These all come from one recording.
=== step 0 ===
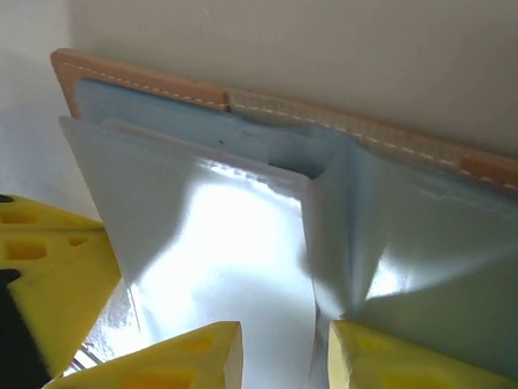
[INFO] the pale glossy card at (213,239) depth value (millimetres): 97
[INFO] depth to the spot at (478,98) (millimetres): 59
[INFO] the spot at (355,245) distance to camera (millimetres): 81
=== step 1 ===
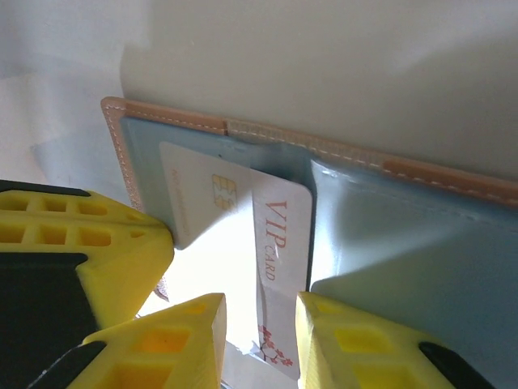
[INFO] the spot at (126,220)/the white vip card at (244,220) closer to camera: white vip card at (244,220)
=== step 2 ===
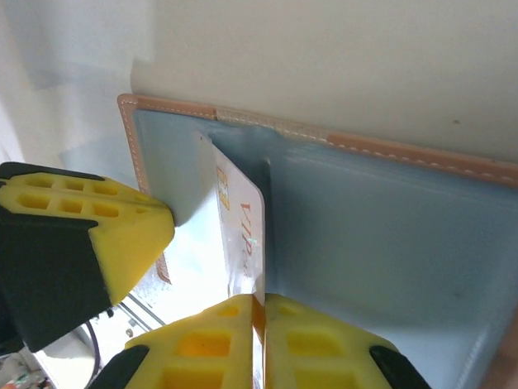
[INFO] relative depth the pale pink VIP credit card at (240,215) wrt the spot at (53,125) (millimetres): -119
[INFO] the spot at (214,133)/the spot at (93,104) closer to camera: spot at (214,133)
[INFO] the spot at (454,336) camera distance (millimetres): 82
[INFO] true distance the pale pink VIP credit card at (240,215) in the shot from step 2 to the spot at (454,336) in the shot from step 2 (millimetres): 65
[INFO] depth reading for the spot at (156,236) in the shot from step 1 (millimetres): 117
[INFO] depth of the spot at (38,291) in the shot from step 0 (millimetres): 114
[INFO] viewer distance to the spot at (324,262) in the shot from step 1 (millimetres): 85
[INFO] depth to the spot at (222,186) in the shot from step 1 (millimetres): 95
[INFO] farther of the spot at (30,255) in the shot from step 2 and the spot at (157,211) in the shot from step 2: spot at (157,211) in the shot from step 2
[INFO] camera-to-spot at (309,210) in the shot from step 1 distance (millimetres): 80
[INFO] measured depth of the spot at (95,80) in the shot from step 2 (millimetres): 156
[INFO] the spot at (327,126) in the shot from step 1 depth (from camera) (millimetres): 72
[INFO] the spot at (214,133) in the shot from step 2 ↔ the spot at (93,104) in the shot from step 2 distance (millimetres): 97
